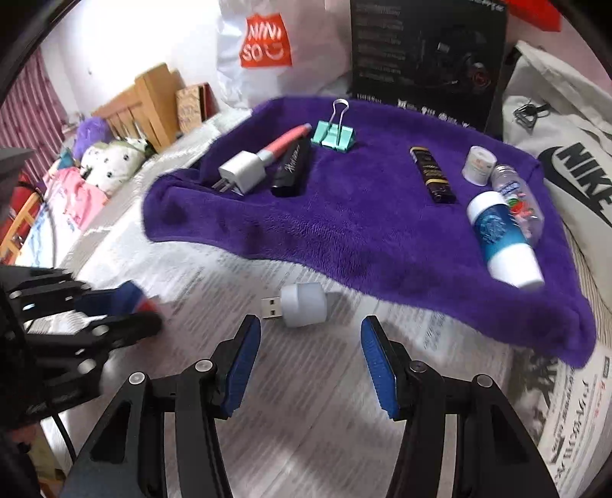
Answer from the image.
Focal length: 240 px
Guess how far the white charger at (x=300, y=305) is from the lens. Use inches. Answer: 4.8 in.
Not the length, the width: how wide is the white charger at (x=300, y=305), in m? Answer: 0.023 m.
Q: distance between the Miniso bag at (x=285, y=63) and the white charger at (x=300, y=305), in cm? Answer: 30.9 cm.
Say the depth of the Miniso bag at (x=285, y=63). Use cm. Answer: 23.2 cm.
